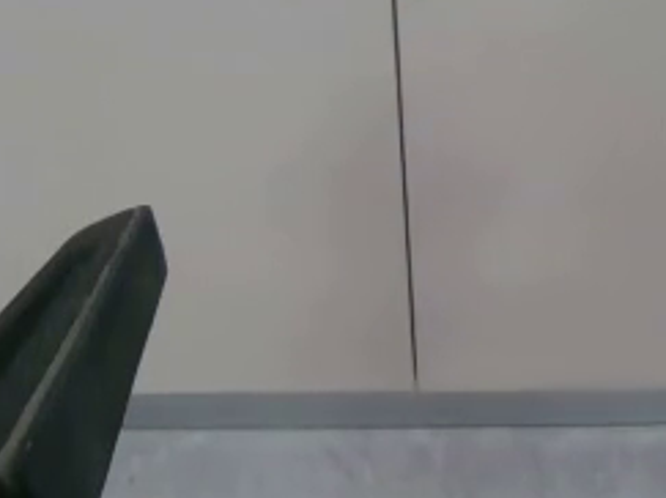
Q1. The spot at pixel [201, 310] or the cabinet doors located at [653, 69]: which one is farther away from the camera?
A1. I think the spot at pixel [201, 310].

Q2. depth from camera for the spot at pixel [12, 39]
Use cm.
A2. Its depth is about 67.0 cm.

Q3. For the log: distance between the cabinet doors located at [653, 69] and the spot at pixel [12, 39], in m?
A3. It's about 0.472 m.

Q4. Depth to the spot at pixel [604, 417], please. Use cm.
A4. I'd say 93.3 cm.

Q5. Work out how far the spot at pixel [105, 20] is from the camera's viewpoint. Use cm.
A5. Estimated at 65.6 cm.

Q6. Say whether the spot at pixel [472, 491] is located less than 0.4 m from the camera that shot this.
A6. No

